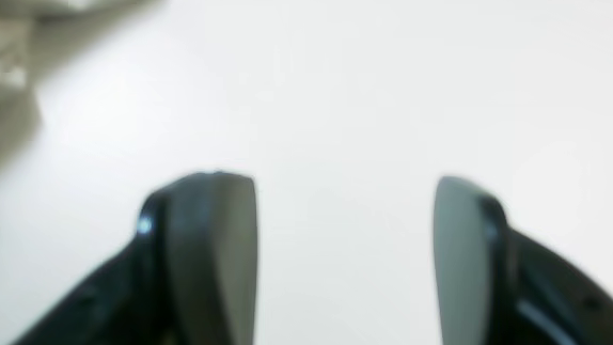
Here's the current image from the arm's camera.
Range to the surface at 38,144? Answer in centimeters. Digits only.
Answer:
28.1
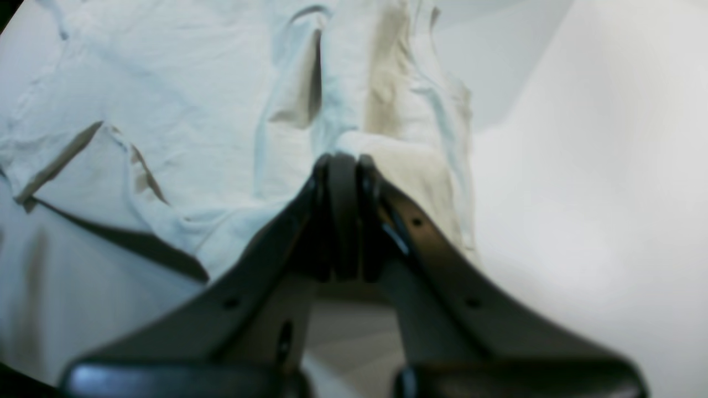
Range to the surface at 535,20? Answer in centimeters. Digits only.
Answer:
35.8
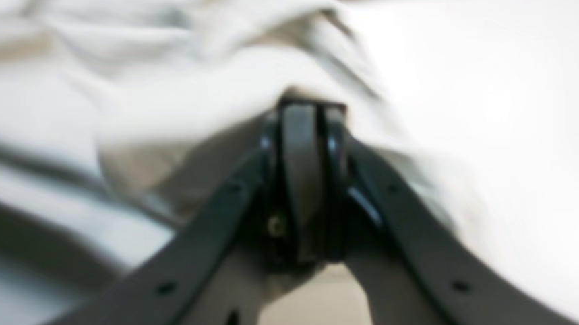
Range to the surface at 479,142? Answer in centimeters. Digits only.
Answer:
22.0
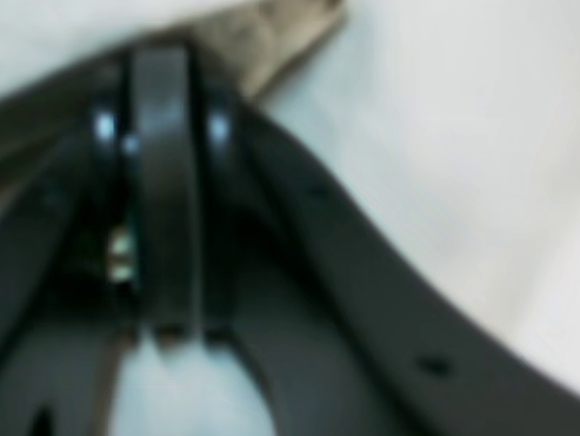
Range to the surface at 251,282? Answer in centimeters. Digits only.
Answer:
9.4
